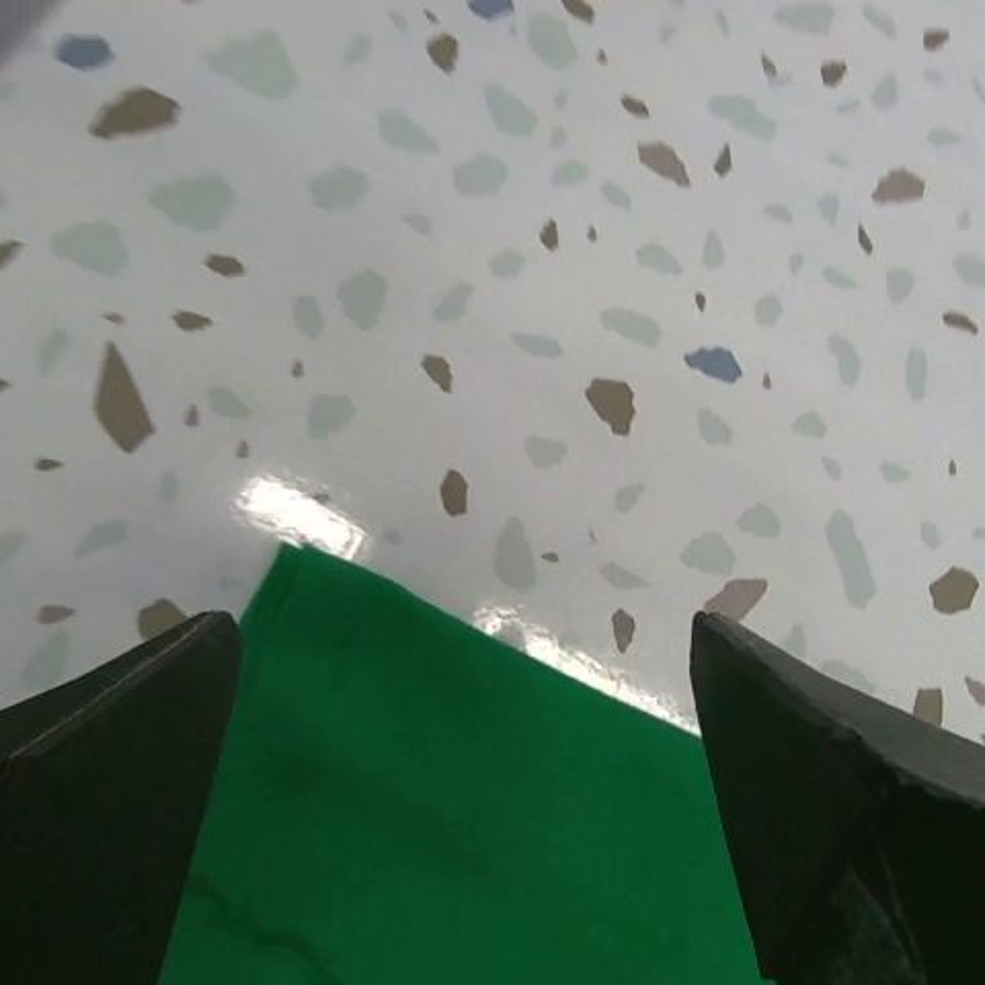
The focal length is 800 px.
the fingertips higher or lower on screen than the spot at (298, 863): higher
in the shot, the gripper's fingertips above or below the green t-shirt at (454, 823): above
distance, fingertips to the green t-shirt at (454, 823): 0.10 metres
